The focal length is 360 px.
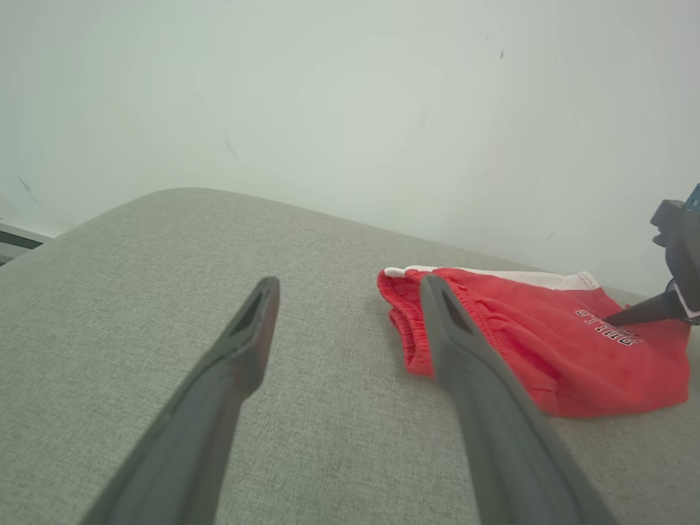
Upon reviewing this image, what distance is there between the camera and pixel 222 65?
1.857 ft

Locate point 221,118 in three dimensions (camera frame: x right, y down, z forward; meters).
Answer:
(-0.219, -0.246, 0.604)

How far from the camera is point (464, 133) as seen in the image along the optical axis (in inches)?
22.13

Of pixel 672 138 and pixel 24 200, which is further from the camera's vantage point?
pixel 24 200

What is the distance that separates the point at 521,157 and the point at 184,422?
0.62 metres

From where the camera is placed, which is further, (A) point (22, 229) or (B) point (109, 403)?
(A) point (22, 229)

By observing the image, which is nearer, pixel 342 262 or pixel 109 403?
pixel 109 403

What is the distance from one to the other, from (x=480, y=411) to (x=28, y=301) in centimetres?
33.4

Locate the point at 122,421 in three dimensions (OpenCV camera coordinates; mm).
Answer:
(-130, 91, 193)

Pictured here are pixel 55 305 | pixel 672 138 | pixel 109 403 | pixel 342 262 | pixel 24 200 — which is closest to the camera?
pixel 109 403

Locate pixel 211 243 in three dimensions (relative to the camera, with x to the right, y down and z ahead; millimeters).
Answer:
(-142, -19, 360)

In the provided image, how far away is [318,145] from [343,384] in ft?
1.52

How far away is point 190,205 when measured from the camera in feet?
1.47

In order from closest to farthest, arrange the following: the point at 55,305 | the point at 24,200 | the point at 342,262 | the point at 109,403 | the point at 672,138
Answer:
the point at 109,403 < the point at 55,305 < the point at 342,262 < the point at 672,138 < the point at 24,200

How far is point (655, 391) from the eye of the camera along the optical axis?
0.27 meters

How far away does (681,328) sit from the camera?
1.062 ft

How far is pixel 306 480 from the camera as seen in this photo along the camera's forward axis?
185 mm

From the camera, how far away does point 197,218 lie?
1.347ft

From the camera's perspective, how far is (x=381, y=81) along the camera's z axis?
0.55 meters

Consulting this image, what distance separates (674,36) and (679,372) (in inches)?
18.44

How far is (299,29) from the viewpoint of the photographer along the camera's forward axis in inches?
20.86

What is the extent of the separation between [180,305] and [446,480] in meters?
0.22

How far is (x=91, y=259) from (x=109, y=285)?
55 mm
